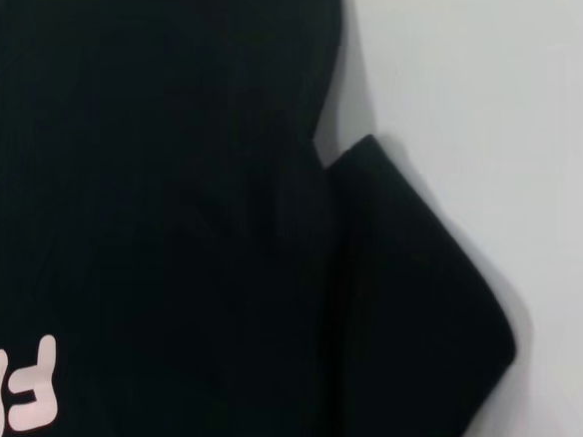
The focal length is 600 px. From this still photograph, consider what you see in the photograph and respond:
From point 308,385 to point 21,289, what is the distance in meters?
0.19

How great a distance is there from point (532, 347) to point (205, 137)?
7.41 inches

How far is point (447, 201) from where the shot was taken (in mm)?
247

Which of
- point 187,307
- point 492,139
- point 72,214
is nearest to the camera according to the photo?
point 492,139

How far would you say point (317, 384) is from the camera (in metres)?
0.25

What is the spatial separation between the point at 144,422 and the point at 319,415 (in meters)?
0.09

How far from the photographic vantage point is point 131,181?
333mm

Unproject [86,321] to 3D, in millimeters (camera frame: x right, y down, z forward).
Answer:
(-107, 54, 319)

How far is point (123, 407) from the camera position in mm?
292

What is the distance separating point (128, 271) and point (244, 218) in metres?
0.07

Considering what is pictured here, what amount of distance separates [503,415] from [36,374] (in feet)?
0.78

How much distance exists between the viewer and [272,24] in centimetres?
31.8

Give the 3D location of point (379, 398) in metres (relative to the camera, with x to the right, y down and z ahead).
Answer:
(0.035, 0.071, 0.237)

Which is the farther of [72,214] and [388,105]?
[72,214]

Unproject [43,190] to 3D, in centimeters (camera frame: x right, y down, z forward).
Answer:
(-14.8, -1.7, 36.6)

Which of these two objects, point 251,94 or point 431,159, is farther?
point 251,94

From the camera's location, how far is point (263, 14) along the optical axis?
323 mm

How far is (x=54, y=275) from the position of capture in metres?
0.34

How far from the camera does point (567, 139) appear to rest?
231mm

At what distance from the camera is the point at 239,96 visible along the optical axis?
1.033 feet

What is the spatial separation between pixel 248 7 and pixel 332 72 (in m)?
0.07

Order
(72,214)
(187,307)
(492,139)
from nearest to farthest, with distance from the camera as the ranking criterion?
(492,139) → (187,307) → (72,214)

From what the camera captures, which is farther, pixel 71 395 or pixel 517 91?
pixel 71 395
